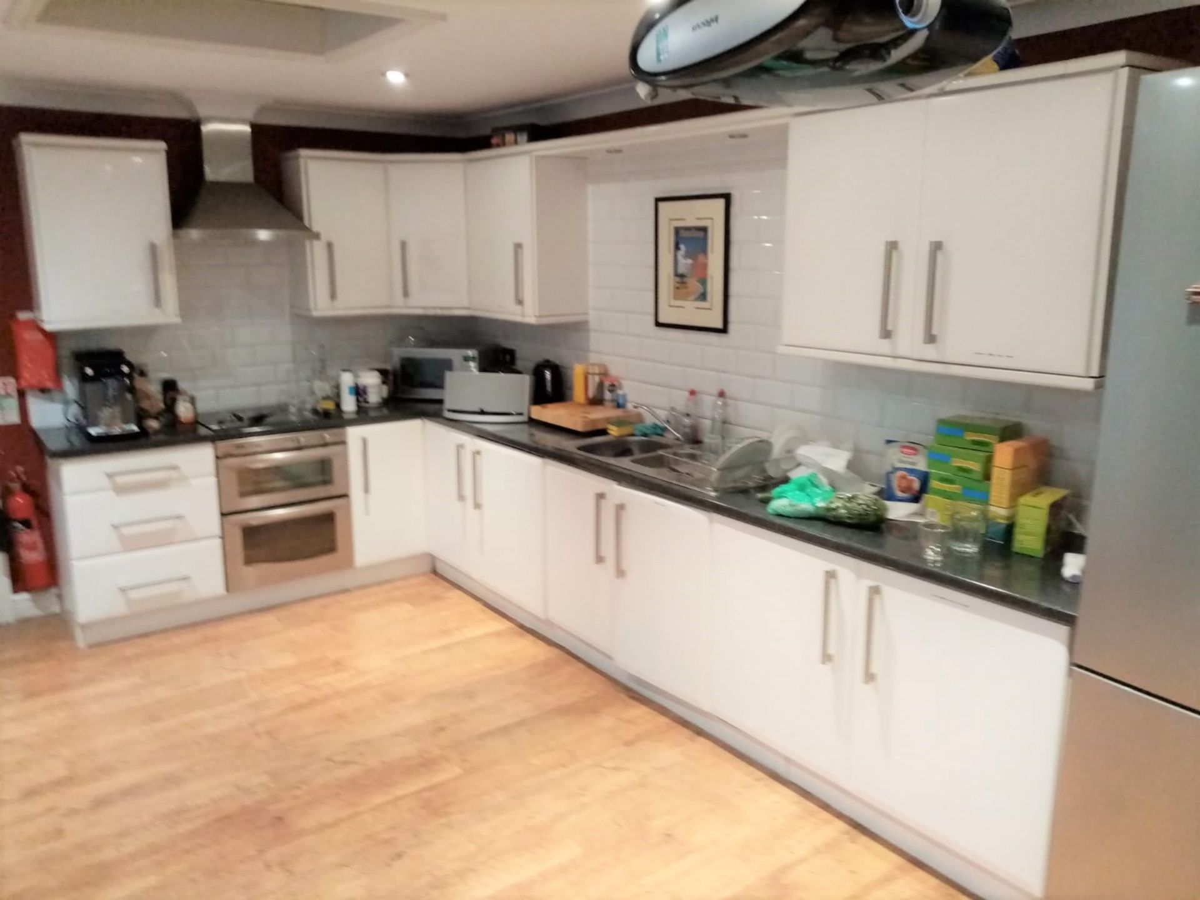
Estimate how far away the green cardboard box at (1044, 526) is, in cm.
245.7
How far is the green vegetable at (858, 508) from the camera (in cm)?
271.1
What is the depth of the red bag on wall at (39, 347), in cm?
403.5
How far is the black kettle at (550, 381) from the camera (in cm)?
453.1
